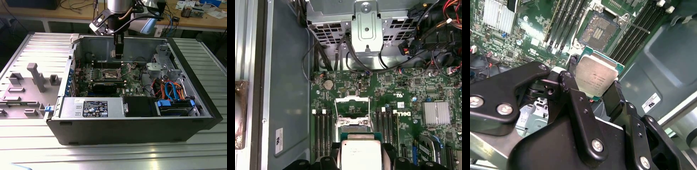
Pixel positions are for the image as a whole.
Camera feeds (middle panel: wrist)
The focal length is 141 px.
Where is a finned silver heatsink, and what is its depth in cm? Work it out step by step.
Location: (436, 112)
Edges: (435, 101), (436, 124)
Size in pixels = √((436 − 435)² + (124 − 101)²) = 23 px
True size ≈ 4.2 cm
Depth = focal length × true size / size in pixels = 141 × 4.2 / 23 = 25.7 cm
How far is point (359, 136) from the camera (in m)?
0.148
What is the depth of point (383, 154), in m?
0.134
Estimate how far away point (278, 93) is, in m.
0.175
